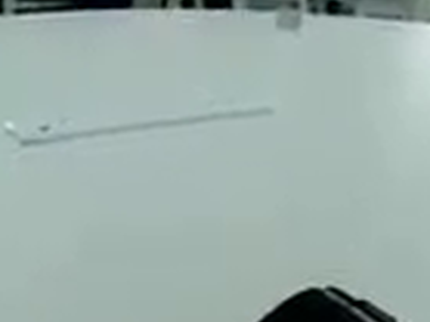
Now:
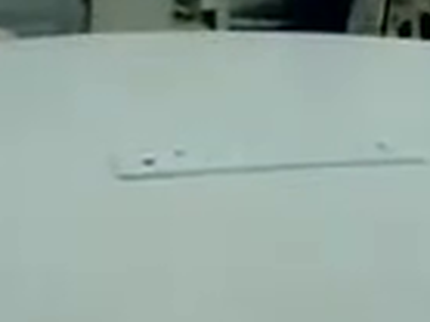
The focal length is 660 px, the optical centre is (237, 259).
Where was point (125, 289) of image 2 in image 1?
[75, 227]
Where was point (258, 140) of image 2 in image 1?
[124, 105]
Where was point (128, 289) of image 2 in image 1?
[77, 227]
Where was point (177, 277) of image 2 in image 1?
[113, 214]
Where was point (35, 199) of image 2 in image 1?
out of view
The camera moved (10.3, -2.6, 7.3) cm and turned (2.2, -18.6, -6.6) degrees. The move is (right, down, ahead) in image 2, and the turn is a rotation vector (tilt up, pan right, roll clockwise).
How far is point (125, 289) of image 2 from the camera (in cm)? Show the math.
In image 1: (75, 227)
Lens distortion: small
Without the rotation = (75, 227) rotated by (-2.2, 18.6, 6.6) degrees = (295, 247)
Shift in x = 295 − 125 = 170 px
Pixels from centre = 295 − 237 = 58 px
Depth = (focal length × move right − pixels from centre × move ahead) / shift = (660 × 10.3 − 58 × 7.3) / 170 = (6798 − 423.4) / 170 = 6374.6 / 170 = 37.5 cm
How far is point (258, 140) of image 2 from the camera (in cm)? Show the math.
In image 1: (124, 105)
Lens distortion: too large to triangulate
Depth ≈ 61.5 cm
